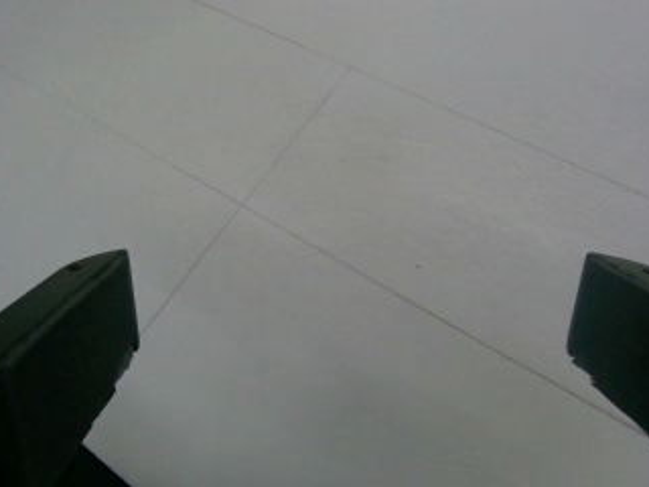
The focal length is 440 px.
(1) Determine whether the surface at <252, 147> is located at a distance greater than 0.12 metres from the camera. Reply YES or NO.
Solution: YES.
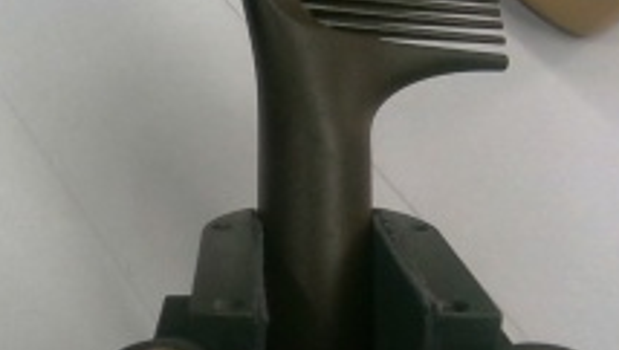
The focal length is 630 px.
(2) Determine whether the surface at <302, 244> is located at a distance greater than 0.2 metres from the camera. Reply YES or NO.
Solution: NO.
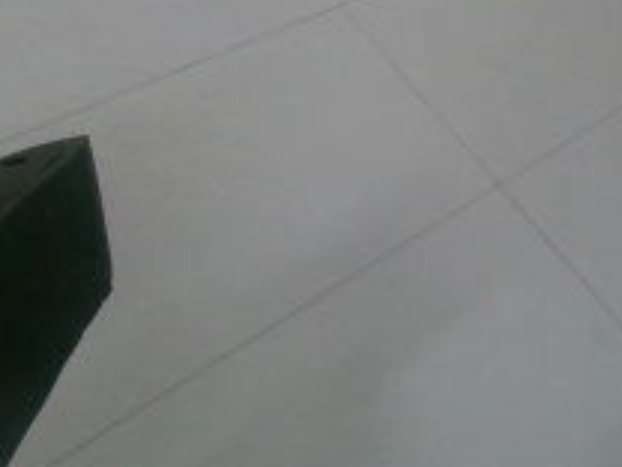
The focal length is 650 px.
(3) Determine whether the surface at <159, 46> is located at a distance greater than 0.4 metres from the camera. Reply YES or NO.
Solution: NO.
